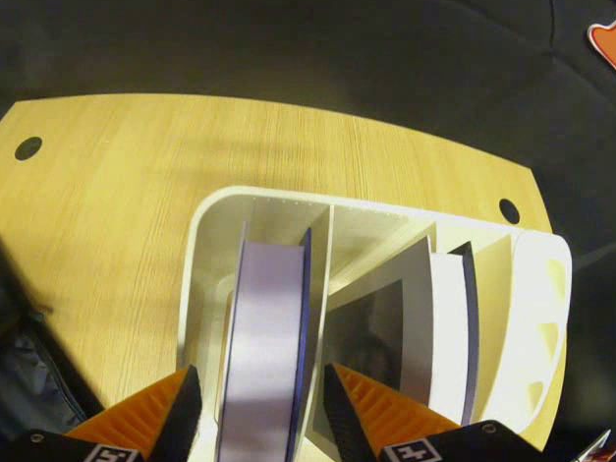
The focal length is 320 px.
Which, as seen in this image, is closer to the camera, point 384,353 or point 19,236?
point 384,353

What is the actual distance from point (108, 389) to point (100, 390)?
1.0cm

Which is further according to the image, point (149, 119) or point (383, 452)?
point (149, 119)

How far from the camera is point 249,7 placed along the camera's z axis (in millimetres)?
277

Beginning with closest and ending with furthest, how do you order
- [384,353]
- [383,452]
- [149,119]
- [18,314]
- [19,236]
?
[383,452]
[384,353]
[18,314]
[19,236]
[149,119]

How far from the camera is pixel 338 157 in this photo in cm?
45.1

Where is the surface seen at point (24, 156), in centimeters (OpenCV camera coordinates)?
(-46.6, -15.5, 35.3)

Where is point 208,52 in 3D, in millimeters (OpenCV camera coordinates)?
(-126, -290, 362)

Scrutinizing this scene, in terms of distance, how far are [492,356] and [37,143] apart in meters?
0.70

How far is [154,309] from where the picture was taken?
12.06 inches

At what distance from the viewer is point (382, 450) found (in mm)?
67

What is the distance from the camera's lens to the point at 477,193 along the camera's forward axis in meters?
0.49

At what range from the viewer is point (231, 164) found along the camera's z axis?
0.41 metres

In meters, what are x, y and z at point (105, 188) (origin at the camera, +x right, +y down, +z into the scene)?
(-0.274, -0.071, 0.363)

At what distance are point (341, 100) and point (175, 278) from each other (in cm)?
38.2

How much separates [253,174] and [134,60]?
28.9 cm

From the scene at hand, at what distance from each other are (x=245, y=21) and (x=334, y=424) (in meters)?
0.44

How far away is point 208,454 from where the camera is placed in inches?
9.58

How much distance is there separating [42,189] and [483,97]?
0.67m

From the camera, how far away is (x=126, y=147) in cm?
39.8

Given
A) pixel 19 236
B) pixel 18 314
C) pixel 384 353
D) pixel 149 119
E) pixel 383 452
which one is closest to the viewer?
pixel 383 452

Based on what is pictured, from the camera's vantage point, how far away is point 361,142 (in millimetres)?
478
